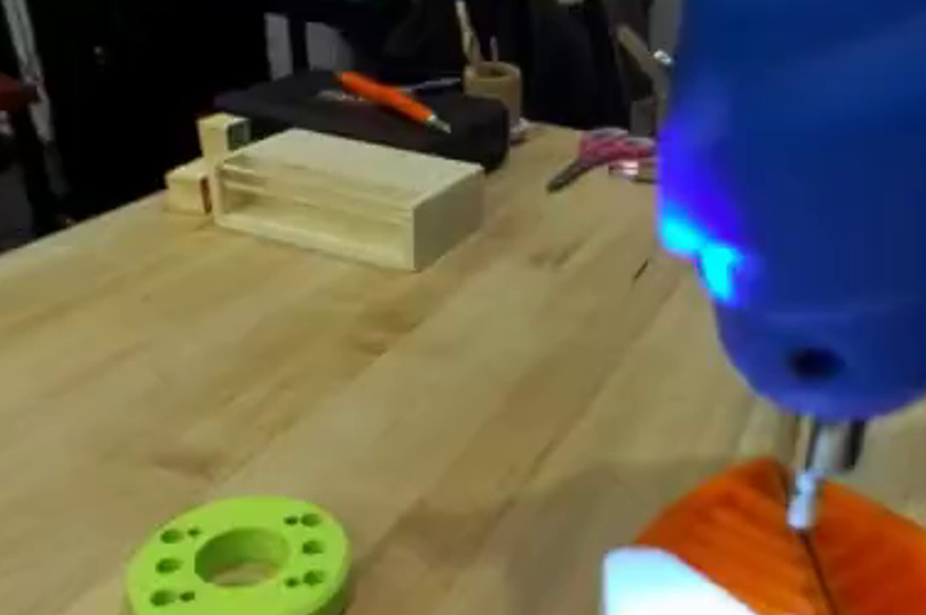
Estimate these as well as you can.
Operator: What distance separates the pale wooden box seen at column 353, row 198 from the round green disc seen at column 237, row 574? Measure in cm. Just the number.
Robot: 36.9
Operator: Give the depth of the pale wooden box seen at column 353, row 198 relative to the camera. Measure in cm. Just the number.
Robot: 67.2
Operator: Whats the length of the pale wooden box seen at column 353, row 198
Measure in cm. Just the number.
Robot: 21.3
